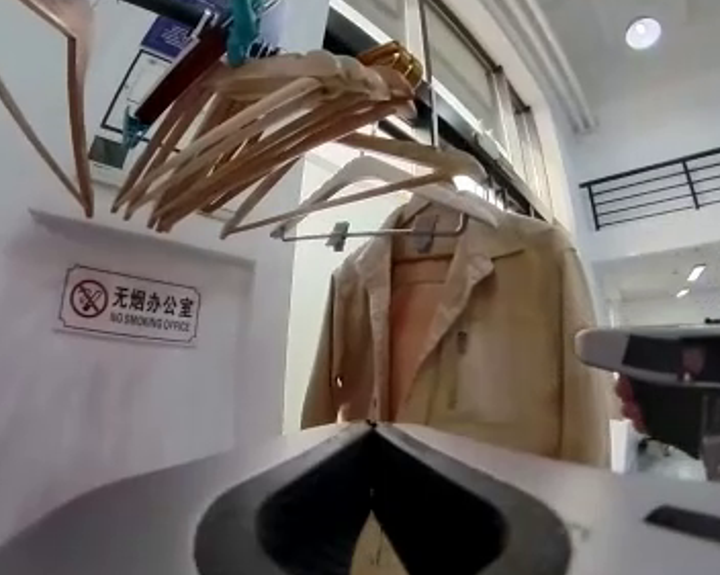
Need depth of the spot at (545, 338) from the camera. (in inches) 15.0 inches
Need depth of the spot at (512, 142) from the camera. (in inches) 120.0 inches
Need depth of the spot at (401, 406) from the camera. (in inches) 17.4 inches
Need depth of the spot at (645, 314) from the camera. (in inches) 147.8 inches
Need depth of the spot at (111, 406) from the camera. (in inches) 17.4 inches
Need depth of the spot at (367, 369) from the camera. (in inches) 22.1 inches
